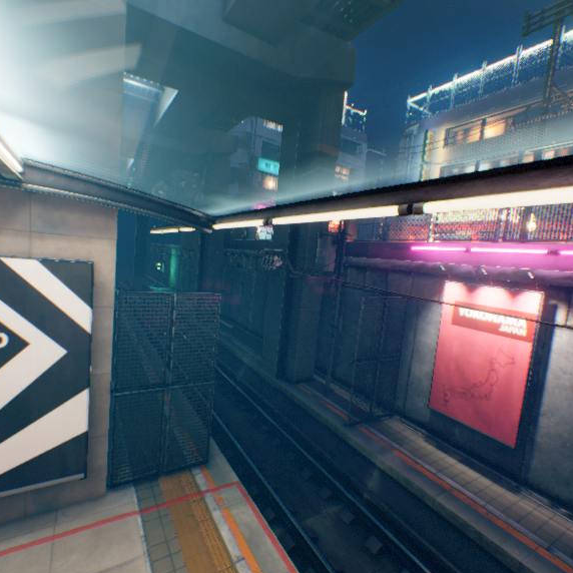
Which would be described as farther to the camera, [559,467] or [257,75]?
[257,75]

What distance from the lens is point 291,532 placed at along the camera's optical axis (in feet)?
27.8

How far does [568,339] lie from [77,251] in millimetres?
12141

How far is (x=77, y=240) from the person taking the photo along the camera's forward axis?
6537 millimetres

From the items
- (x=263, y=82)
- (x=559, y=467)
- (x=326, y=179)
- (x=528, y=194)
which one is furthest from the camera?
(x=326, y=179)

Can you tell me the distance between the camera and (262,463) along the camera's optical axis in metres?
11.2

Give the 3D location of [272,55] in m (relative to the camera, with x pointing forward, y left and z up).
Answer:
(12.16, 0.53, 8.72)

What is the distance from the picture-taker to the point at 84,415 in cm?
624

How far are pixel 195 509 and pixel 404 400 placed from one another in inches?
343

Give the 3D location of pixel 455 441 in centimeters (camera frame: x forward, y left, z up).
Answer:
(1105, -573, -528)

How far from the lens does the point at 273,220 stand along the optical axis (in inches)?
171

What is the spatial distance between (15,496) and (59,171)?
263 inches

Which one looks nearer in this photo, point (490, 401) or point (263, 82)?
point (490, 401)

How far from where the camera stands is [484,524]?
25.9 feet

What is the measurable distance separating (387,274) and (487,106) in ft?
62.3

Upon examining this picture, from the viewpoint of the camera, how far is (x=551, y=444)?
8.87m

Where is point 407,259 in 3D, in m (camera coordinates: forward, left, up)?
(13.28, -4.92, 1.08)

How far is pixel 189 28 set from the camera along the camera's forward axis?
10.5m

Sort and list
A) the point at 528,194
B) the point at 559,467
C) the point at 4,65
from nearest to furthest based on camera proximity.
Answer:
the point at 528,194 < the point at 4,65 < the point at 559,467

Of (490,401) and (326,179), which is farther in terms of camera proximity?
(326,179)

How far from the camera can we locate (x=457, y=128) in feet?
85.5

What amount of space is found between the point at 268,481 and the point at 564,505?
26.3 ft

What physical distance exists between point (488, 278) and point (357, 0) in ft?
36.8
